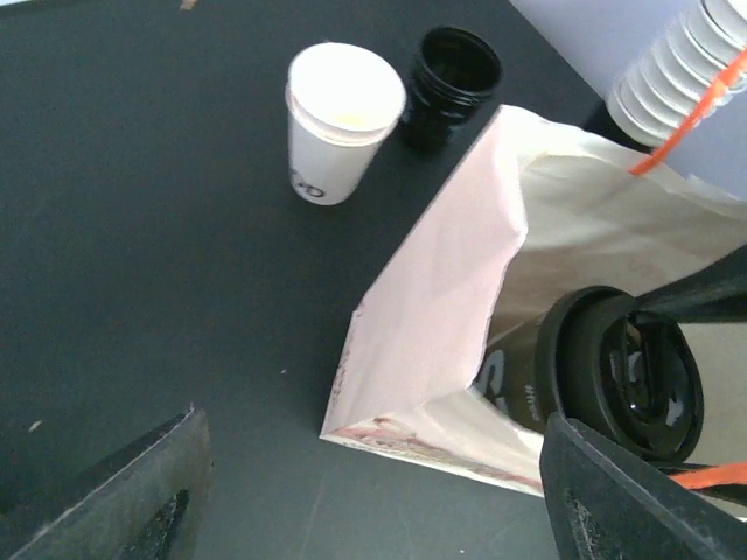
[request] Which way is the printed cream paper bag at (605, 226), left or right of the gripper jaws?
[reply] right
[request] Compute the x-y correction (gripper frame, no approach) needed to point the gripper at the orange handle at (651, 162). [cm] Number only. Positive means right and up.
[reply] [11.6, 3.4]
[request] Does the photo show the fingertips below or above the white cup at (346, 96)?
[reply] below
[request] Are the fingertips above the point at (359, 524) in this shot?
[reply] yes
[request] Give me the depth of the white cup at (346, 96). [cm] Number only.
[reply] 34.8
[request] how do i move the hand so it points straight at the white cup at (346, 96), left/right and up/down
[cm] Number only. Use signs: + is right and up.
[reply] [-2.7, 5.0]
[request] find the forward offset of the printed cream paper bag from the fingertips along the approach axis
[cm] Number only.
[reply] 15.3
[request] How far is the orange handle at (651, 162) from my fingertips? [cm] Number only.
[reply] 17.5
